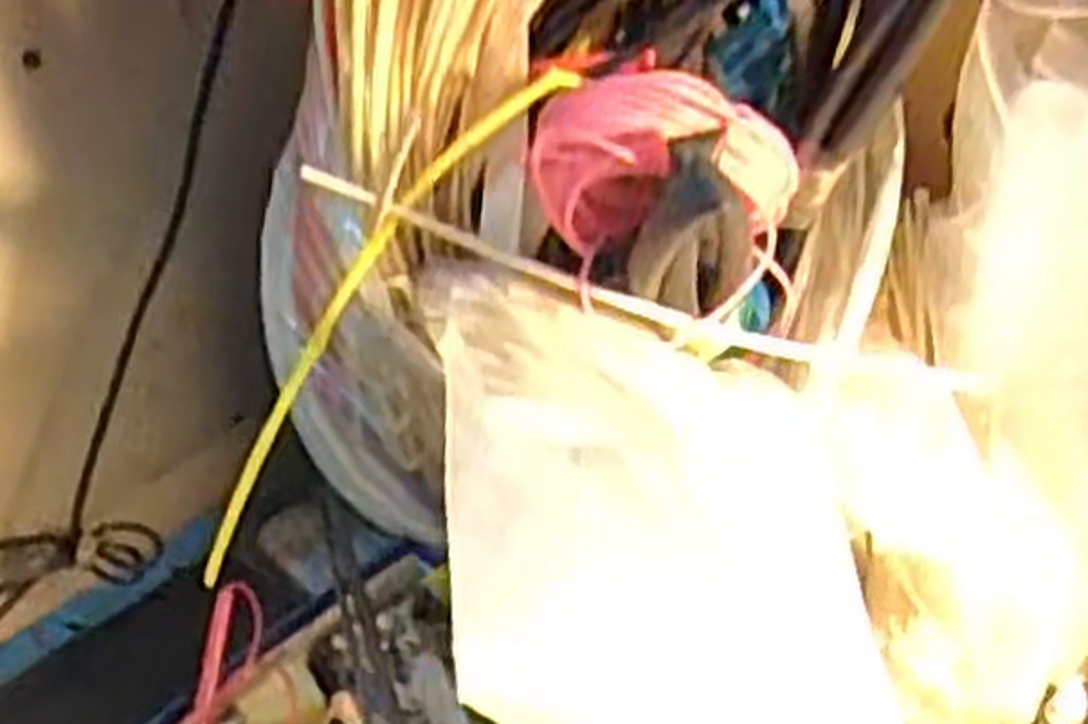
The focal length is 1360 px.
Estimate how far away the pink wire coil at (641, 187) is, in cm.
46.6
